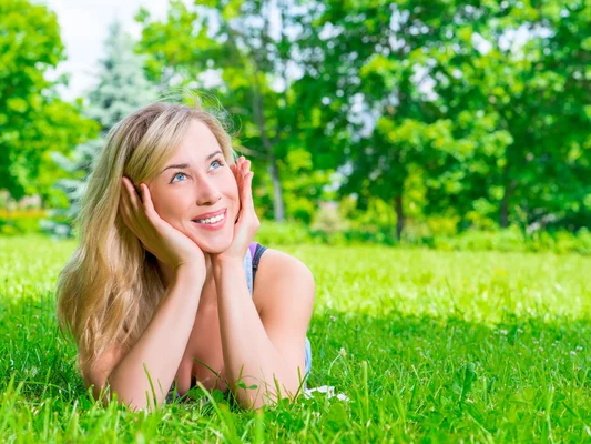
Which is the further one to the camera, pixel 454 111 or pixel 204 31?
pixel 204 31

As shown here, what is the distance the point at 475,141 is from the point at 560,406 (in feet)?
54.2

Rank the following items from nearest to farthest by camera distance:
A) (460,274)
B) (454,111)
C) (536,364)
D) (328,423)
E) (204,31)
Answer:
(328,423), (536,364), (460,274), (454,111), (204,31)

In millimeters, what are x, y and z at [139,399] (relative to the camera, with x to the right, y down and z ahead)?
(-558, 631, 2307)

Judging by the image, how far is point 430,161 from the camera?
63.7 ft

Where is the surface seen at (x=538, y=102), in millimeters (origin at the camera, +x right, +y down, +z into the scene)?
(7421, -3643, 19703)

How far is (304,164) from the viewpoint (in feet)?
88.2

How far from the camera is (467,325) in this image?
4.32 metres

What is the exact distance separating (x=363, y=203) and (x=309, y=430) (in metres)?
19.8

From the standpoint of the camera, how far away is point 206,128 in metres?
2.65

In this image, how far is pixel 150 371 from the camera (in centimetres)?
231

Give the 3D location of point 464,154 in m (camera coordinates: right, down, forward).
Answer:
(4.67, -1.86, 17.87)

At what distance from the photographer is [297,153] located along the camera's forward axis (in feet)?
85.3

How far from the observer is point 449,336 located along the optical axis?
390cm

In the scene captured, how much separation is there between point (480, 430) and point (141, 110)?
175cm

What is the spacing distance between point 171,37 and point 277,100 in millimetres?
6164

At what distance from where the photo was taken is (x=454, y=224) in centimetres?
2989

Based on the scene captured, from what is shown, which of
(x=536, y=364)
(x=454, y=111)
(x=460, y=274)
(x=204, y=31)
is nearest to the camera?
(x=536, y=364)

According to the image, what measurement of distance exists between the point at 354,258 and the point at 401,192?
10.2 meters

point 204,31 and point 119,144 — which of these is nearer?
point 119,144

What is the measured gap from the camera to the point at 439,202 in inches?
911

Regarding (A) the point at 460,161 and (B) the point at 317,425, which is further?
(A) the point at 460,161

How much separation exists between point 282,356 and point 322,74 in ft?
58.4
